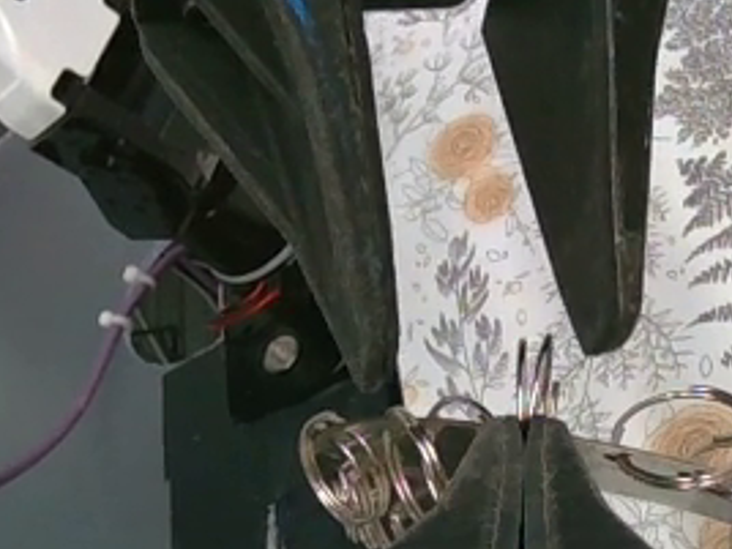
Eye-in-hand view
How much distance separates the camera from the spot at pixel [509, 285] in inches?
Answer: 18.5 inches
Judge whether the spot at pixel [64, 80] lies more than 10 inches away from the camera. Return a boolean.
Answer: true
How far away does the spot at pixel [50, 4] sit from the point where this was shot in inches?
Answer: 17.8 inches
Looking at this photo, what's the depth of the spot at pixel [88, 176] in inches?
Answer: 18.8 inches
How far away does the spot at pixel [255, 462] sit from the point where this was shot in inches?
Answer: 19.8 inches
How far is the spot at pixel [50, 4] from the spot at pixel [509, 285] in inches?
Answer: 8.6 inches
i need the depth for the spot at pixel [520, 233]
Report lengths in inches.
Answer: 19.0 inches
